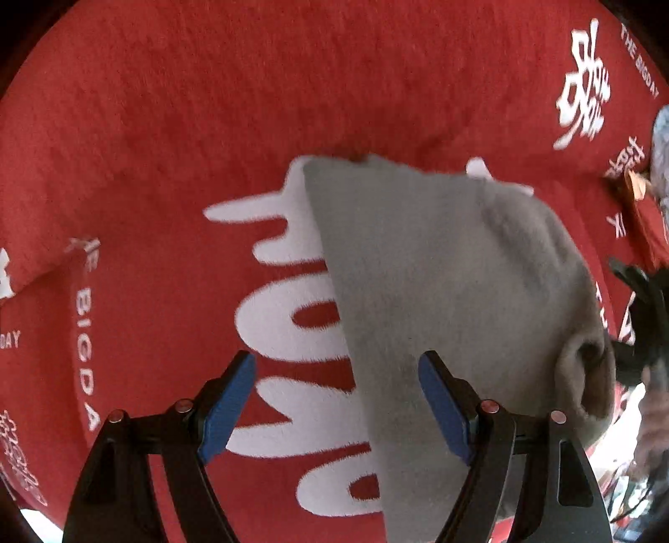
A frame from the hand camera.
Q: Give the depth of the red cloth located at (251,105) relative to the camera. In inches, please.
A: Relative to the camera, the red cloth located at (251,105) sits at a depth of 5.3 inches.
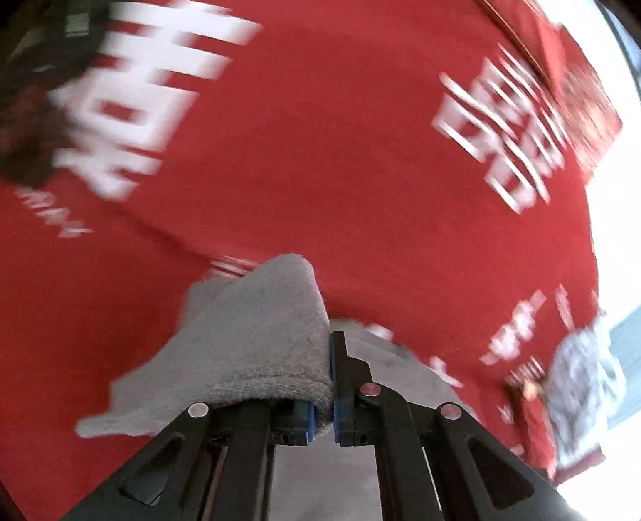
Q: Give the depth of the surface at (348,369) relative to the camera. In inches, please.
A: Relative to the camera, the surface at (348,369) sits at a depth of 3.4 inches.
